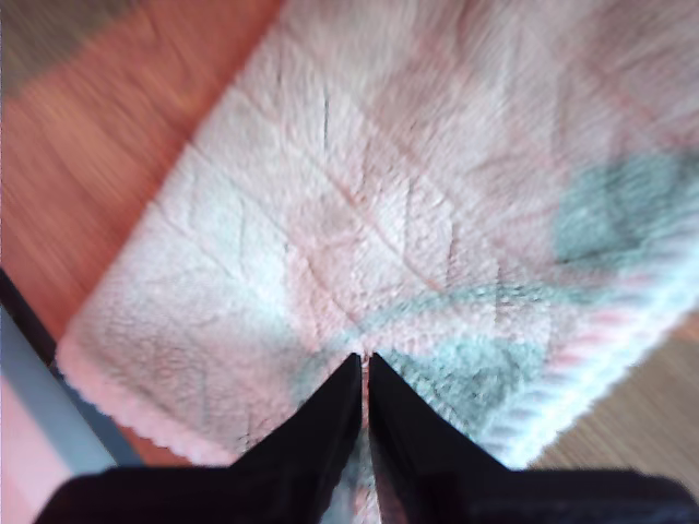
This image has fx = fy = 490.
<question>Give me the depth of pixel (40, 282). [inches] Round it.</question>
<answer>7 in</answer>
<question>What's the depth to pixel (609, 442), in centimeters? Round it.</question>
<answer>13 cm</answer>
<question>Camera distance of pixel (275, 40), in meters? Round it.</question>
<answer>0.15 m</answer>
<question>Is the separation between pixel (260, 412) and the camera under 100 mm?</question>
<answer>no</answer>
